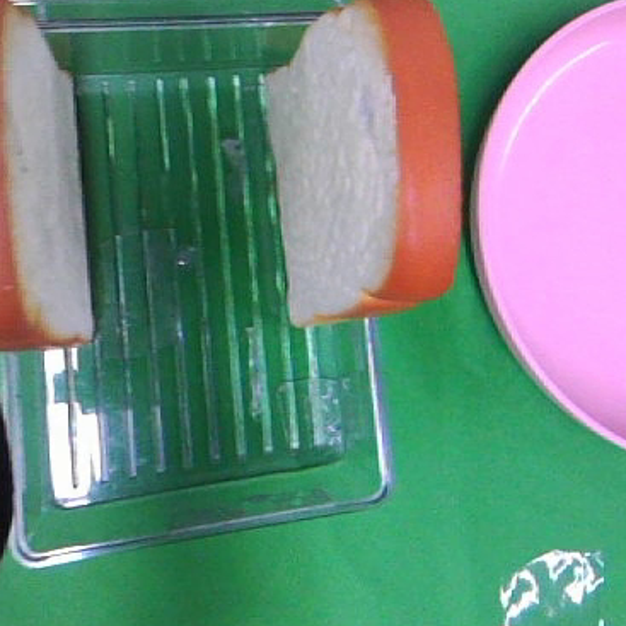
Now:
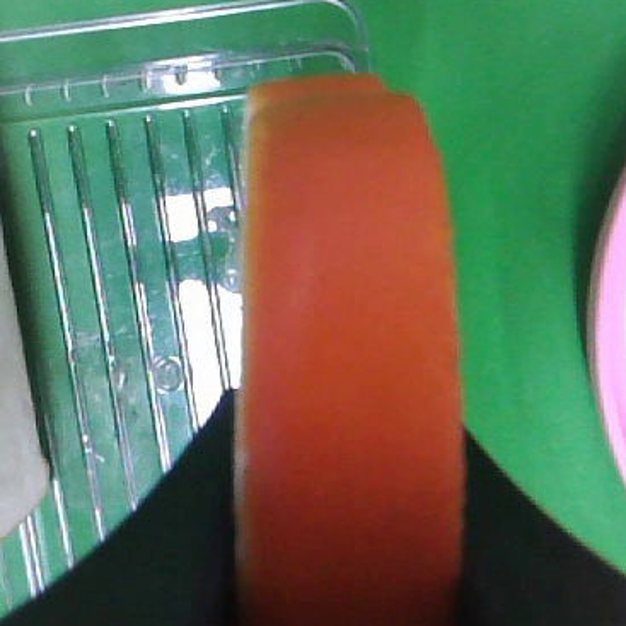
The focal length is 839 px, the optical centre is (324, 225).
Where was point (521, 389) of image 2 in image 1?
hidden
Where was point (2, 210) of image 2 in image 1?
[76, 138]
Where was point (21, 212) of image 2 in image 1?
[89, 140]
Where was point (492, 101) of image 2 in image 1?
hidden
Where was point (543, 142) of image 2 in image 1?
hidden
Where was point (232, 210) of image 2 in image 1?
[237, 147]
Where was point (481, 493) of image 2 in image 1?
on the gripper
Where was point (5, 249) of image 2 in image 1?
[76, 165]
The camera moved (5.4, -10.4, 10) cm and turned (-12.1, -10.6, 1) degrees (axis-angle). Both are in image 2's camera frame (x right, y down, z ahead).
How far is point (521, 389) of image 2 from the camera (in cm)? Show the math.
In image 1: hidden, so can't triangulate
Estimated depth ≈ 25.4 cm
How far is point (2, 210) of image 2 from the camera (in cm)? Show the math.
In image 1: (76, 138)
Lens distortion: small
With the camera's turn undone = (76, 138) rotated by (12.1, 10.6, -1) degrees = (228, -38)
Shift in y = -38 - 210 = -248 px
Pixels from centre = -38 - 225 = -263 px
Depth = (focal length × move down - pixels from centre × move ahead) / shift = (839 × (-10.4) - (-263) × 10) / (-248) = (-8725.6 - (-2630)) / (-248) = -6095.6 / (-248) = 24.6 cm
